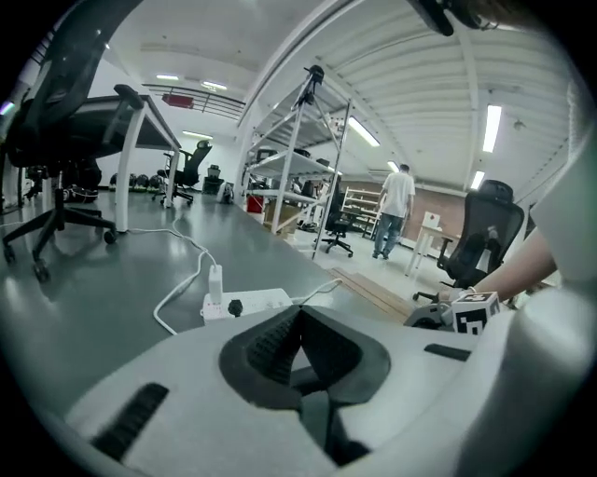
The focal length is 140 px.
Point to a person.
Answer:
[398,201]

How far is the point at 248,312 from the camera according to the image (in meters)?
0.296

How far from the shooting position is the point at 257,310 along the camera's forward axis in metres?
0.309

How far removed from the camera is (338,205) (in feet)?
6.862
